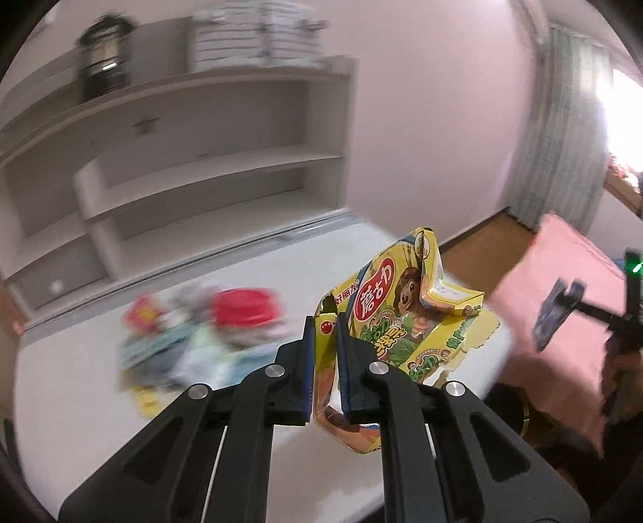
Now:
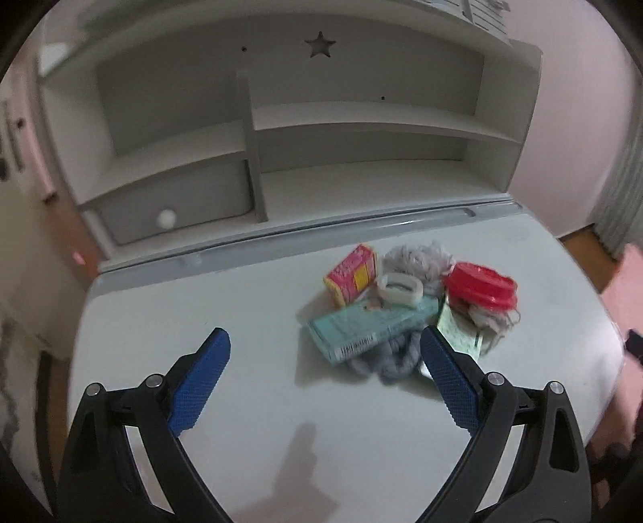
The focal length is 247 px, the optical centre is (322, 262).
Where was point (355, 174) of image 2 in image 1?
[188, 228]
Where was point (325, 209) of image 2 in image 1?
[155, 264]
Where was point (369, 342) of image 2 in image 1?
[140, 356]
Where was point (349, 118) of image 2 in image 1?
[153, 189]
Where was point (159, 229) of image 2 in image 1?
[54, 295]
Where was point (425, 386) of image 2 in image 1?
hidden
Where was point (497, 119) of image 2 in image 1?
[323, 139]
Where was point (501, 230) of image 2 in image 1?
[316, 247]
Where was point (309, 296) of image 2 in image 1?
[130, 332]
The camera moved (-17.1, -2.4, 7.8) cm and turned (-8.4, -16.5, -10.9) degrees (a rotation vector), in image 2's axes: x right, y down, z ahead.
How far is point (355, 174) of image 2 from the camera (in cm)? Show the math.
Same point in image 1: (188, 228)
Lens distortion: too large to triangulate
Estimated depth: about 41.1 cm
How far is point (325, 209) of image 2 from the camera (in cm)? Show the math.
Same point in image 1: (155, 264)
Lens distortion: too large to triangulate
Estimated depth: about 33.6 cm
